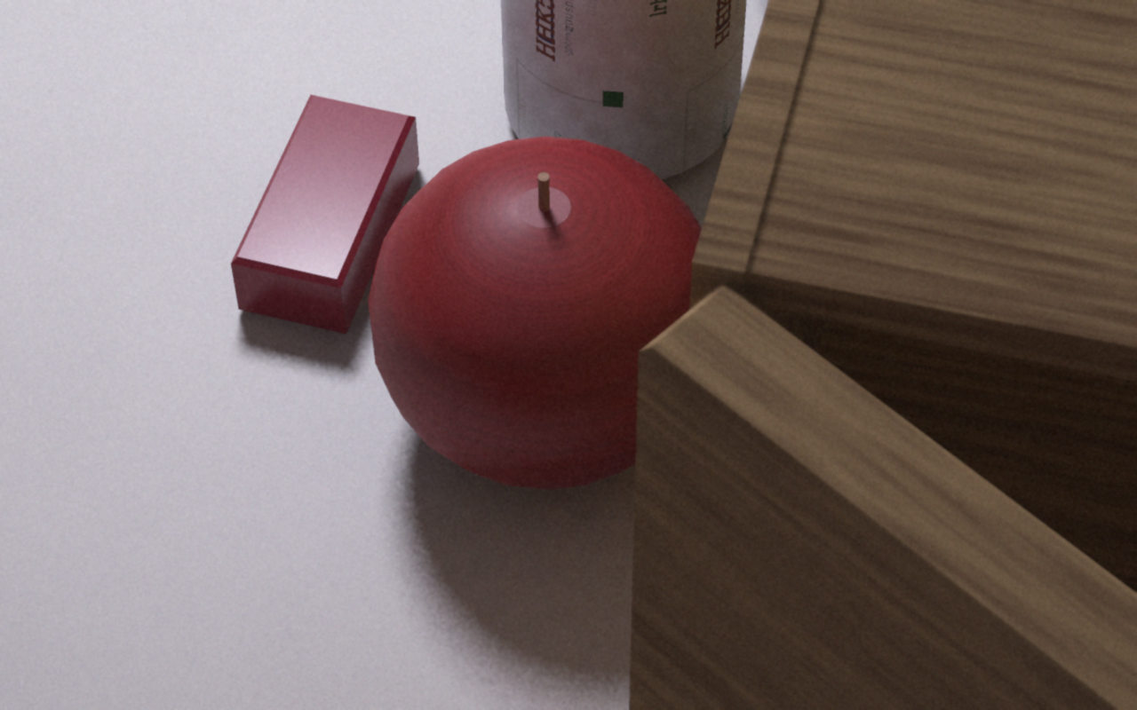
Which one is less deep in the scene, the spot at pixel <805, 380> or the block at <326, 214>? -> spot at pixel <805, 380>
Find the distance between the spot at pixel <1092, 631> and the camera. (in mm) No need to be exact. Number only. -> 271
what is distance of the spot at pixel <406, 331> to the camera
(in mm) No need to be exact. Number only. -> 577
Which would the camera see as farther away: the spot at pixel <624, 484> or the spot at pixel <963, 602>? -> spot at pixel <624, 484>
